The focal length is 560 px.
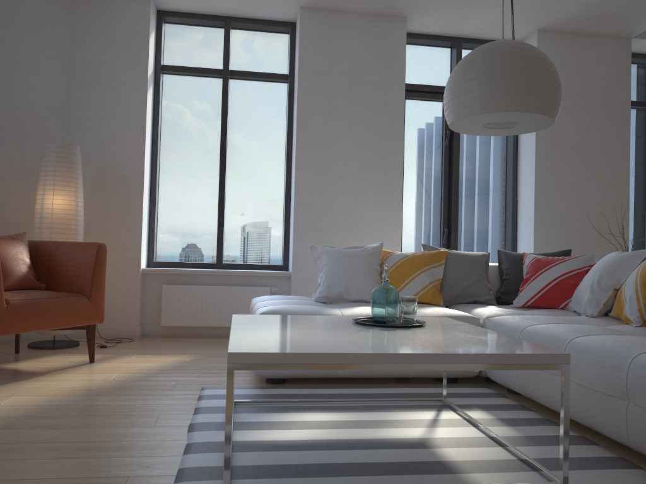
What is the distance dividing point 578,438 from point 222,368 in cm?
214

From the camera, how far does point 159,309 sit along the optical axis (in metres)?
4.95

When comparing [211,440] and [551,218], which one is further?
[551,218]

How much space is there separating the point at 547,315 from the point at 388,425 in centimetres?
154

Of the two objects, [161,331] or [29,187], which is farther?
[161,331]

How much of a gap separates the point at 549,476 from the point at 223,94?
438cm

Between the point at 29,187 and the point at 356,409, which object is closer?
the point at 356,409

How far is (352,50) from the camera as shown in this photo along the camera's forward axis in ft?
16.8

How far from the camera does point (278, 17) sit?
5.30 metres

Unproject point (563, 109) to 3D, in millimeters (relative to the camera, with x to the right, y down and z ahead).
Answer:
(2321, -1278, 5409)

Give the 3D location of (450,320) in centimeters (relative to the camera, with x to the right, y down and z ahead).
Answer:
(62, 38, 272)

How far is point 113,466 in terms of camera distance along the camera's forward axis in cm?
191

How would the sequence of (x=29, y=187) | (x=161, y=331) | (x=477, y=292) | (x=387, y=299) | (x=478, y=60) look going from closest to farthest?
(x=387, y=299) → (x=478, y=60) → (x=477, y=292) → (x=29, y=187) → (x=161, y=331)

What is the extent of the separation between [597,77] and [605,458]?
4.47 metres

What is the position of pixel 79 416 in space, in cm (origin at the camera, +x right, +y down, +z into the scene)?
(-108, 77, 247)

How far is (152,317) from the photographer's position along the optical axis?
4944mm

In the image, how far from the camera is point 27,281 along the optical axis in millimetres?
3478

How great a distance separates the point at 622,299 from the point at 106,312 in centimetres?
387

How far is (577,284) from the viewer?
3686 mm

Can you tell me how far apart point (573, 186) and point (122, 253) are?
13.9ft

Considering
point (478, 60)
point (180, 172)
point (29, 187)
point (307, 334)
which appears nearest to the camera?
point (307, 334)

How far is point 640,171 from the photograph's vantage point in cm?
603

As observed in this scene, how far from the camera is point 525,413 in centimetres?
269
